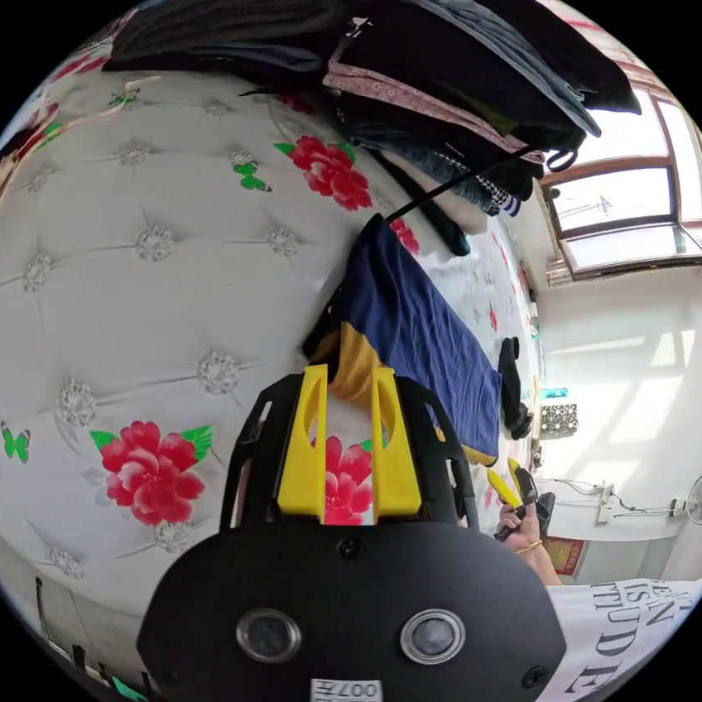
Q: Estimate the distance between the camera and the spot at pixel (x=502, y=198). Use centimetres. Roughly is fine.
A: 44 cm
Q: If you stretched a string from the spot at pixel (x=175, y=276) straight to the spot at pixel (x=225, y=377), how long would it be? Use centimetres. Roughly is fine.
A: 12 cm
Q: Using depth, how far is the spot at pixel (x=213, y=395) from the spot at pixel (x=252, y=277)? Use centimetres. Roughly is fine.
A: 14 cm
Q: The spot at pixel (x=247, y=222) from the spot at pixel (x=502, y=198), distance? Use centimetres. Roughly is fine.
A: 59 cm
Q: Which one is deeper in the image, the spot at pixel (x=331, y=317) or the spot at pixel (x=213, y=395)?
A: The spot at pixel (x=331, y=317)
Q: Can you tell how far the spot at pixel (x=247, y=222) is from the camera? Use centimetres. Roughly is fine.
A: 25 cm
